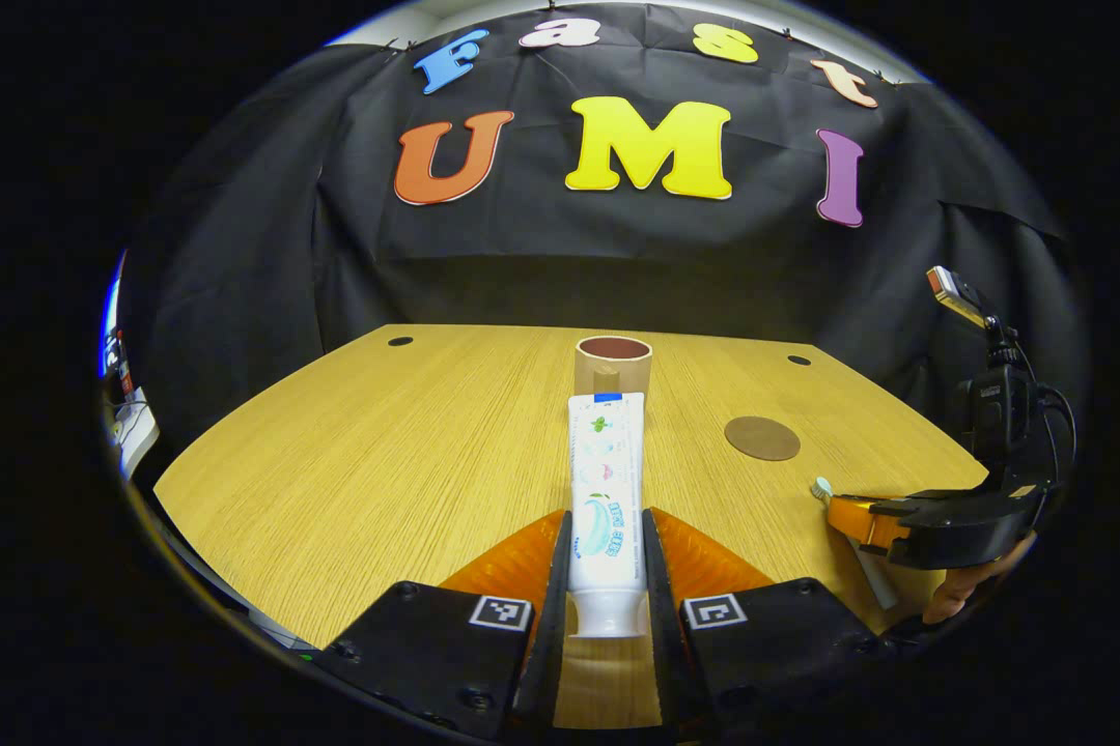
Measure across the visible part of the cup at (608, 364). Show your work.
Physical size ≈ 6.3 cm
Edge pixels: (576, 364), (649, 365)
Size in pixels = √((649 − 576)² + (365 − 364)²) = 73 px
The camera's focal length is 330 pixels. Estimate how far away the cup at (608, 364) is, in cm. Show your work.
Depth = focal length × physical size ÷ size in pixels = 330 × 6.3 ÷ 73 = 28.5 cm
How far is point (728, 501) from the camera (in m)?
0.246
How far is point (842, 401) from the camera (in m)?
0.429
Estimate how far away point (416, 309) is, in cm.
62.7
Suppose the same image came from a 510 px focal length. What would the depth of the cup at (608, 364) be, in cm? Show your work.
Depth = focal length × physical size ÷ size in pixels = 510 × 6.3 ÷ 73 = 44.0 cm
